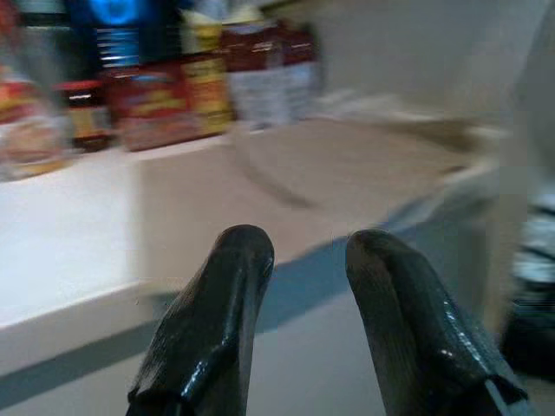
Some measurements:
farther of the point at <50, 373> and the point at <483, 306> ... point at <483, 306>
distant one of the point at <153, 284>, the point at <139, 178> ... point at <139, 178>
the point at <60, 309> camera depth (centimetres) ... 21.9
